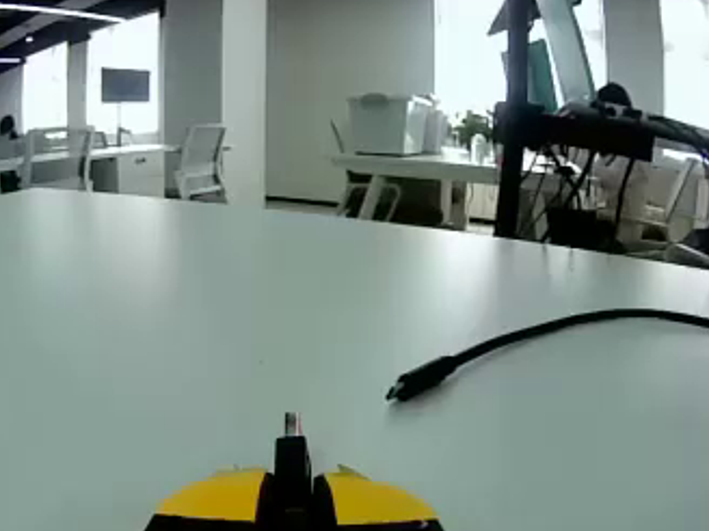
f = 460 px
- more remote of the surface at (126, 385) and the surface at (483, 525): the surface at (126, 385)
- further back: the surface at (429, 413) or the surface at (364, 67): the surface at (364, 67)
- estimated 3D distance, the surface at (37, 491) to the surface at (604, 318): 30.1 cm
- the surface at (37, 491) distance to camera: 10.2 cm
